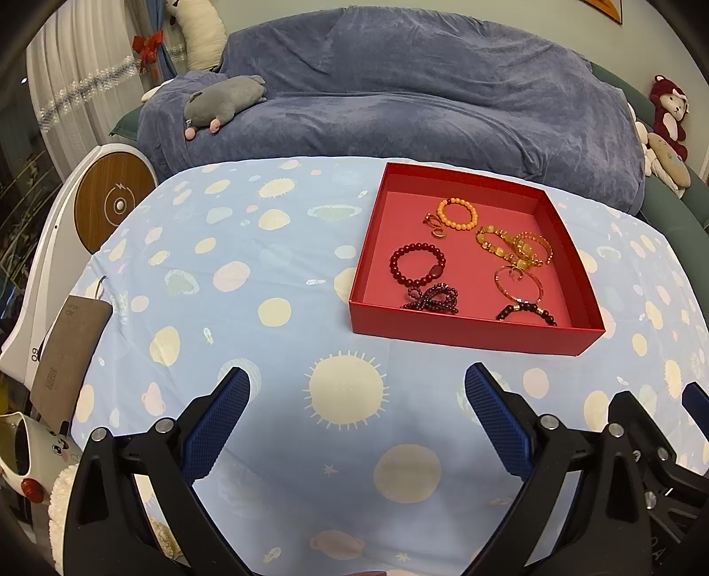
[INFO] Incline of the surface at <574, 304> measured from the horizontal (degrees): 88
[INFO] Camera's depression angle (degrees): 51
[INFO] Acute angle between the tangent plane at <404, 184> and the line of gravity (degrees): 4
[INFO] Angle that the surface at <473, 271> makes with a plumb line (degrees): 89
